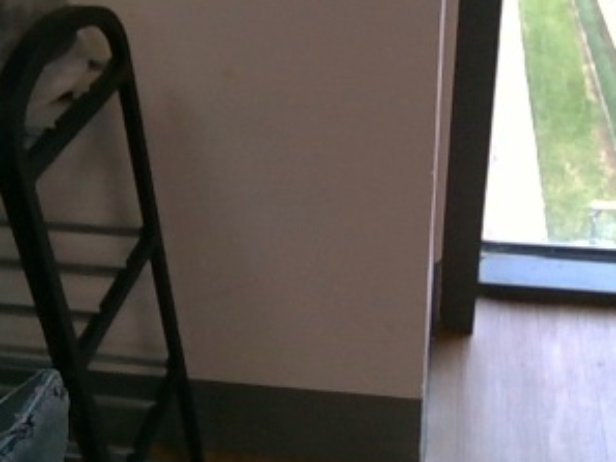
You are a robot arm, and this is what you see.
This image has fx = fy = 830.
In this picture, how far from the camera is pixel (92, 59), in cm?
59.1
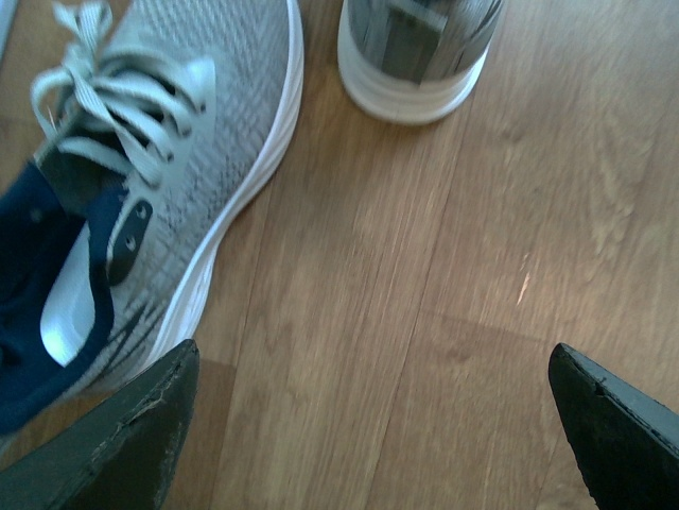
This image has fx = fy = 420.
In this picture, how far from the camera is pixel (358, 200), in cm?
26.0
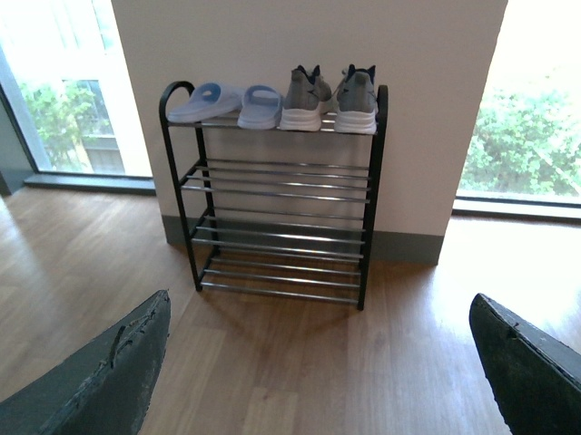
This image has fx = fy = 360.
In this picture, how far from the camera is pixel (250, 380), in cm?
83.7
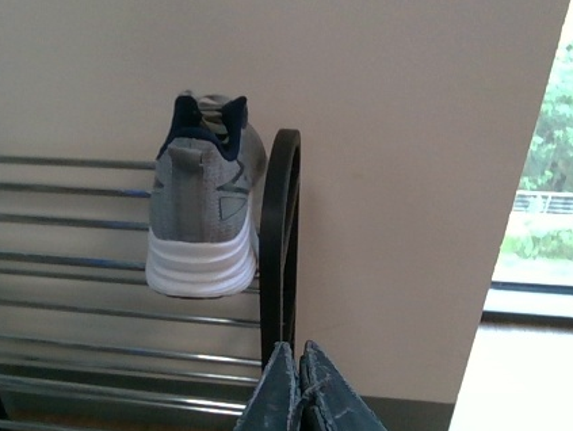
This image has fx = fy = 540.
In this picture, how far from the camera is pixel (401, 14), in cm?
50.6
